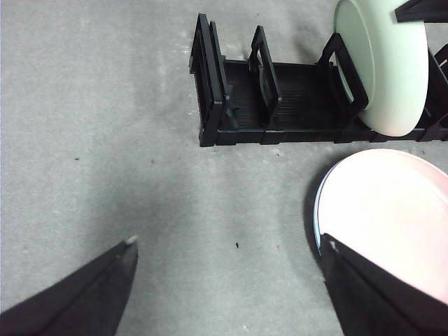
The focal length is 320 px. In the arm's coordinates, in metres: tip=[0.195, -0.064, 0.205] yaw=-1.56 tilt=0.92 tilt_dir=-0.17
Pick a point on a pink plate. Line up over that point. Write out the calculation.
Pink plate: at (383, 199)
Spot straight below the gripper: (183, 310)
Error right in the image ≈ 0.229 m
Error up in the image ≈ 0.127 m
Image right, in the arm's axes = (cos(yaw), sin(yaw)) = (cos(-1.56), sin(-1.56)) = (0.011, -1.000)
Image up, in the arm's axes = (-sin(yaw), cos(yaw)) = (1.000, 0.011)
Move = error right × image right + error up × image up = 0.229 × (0.011, -1.000) + 0.127 × (1.000, 0.011) = (0.130, -0.228) m
New position = tip + move = (0.195, -0.064) + (0.130, -0.228) = (0.325, -0.292) m
Distance to move = √(0.130² + (-0.228)²) = 0.262 m
Lined up before moving (within 0.02 m)? 0.262 ≥ 0.02, so no
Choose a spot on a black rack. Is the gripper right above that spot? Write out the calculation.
Black rack: at (259, 101)
Spot straight below the gripper: (183, 310)
Error right in the image ≈ 0.074 m
Error up in the image ≈ 0.234 m
Image right, in the arm's axes = (cos(yaw), sin(yaw)) = (cos(-1.56), sin(-1.56)) = (0.011, -1.000)
Image up, in the arm's axes = (-sin(yaw), cos(yaw)) = (1.000, 0.011)
Move = error right × image right + error up × image up = 0.074 × (0.011, -1.000) + 0.234 × (1.000, 0.011) = (0.235, -0.071) m
New position = tip + move = (0.195, -0.064) + (0.235, -0.071) = (0.430, -0.135) m
Distance to move = √(0.235² + (-0.071)²) = 0.245 m
Lined up (within 0.02 m)? 0.245 ≥ 0.02, so no
